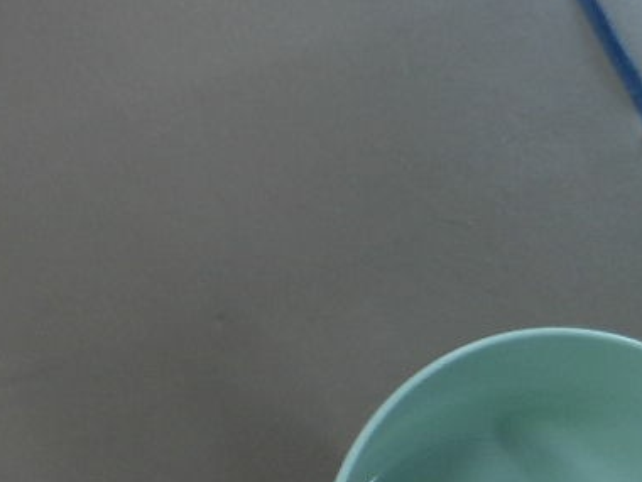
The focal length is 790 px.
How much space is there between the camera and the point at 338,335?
256mm

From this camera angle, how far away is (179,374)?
0.237 metres

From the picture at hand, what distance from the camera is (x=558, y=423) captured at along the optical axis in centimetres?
22.3

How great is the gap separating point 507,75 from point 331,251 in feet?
0.341

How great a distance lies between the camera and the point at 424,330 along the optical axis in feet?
0.871

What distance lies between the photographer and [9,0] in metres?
0.251

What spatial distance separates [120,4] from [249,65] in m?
0.049

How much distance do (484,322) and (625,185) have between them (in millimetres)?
84

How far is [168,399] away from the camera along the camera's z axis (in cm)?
23.4

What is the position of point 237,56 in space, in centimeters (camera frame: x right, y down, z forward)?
(-2.9, -6.5, 27.2)

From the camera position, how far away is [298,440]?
24.3 centimetres

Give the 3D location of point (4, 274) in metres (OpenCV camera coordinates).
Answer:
(-0.094, 0.010, 0.228)

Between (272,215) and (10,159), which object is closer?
(10,159)

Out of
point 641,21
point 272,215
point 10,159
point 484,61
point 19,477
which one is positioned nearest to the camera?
point 19,477

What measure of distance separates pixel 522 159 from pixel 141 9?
14.9cm

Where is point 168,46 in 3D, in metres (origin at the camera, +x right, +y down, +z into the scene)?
(-0.052, -0.067, 0.265)

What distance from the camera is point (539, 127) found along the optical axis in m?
0.303

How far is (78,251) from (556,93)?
19.0 cm

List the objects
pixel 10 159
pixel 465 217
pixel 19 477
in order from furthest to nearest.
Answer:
pixel 465 217 → pixel 10 159 → pixel 19 477

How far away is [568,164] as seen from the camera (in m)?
0.302

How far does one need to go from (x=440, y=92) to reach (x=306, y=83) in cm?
5.2

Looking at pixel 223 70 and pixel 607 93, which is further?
pixel 607 93

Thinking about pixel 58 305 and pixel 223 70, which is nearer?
pixel 58 305
